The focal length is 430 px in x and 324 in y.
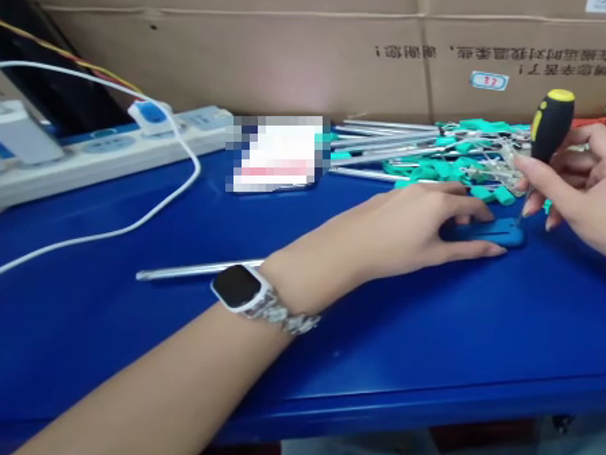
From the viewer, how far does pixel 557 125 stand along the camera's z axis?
23.4 centimetres

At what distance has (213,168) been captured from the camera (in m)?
0.506

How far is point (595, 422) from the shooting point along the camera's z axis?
412 millimetres

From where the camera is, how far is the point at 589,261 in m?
0.298

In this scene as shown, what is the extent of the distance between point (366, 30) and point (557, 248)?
350 mm

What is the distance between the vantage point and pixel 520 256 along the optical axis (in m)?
0.320

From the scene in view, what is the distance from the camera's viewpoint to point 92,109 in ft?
2.114

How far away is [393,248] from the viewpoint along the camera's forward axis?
292 millimetres

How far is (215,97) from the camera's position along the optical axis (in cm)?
57.3

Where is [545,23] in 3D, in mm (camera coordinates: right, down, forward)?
(223, -273, 360)

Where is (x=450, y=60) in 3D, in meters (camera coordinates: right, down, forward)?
(0.143, -0.239, 0.437)

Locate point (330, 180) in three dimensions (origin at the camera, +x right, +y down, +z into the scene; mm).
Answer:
(24, -60, 460)

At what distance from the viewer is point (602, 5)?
1.048 feet
